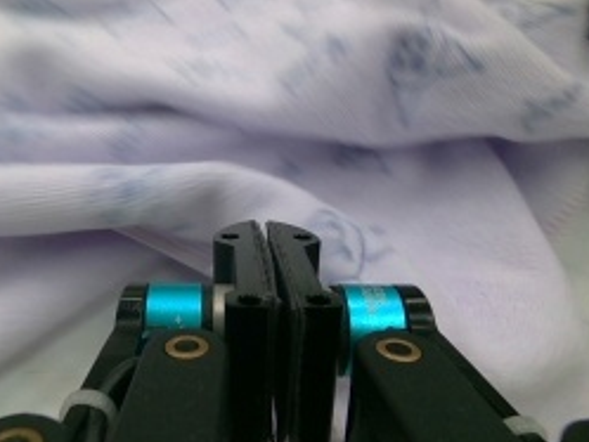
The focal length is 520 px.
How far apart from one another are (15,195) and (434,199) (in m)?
0.140

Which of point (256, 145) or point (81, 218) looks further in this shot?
point (256, 145)

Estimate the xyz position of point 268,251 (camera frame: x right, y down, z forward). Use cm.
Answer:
(-0.6, 0.6, 10.8)

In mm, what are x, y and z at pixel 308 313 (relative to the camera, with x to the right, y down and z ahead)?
(2, 14, 80)

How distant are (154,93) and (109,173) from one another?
0.158 ft

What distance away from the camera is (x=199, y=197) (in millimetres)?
159

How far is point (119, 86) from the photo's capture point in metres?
0.199

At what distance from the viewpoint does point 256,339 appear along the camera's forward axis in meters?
0.080

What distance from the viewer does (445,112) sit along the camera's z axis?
0.187 meters

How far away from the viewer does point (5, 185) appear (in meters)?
0.155

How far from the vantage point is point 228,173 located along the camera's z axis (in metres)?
0.163

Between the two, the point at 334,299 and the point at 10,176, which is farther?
the point at 10,176

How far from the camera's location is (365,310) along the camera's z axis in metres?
0.086

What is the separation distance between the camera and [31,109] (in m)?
0.195

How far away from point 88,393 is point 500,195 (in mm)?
160

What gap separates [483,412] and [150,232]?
12.1 centimetres

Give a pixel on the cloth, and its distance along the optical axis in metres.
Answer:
(67,171), 0.163 metres

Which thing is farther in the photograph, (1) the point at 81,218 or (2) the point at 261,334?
(1) the point at 81,218
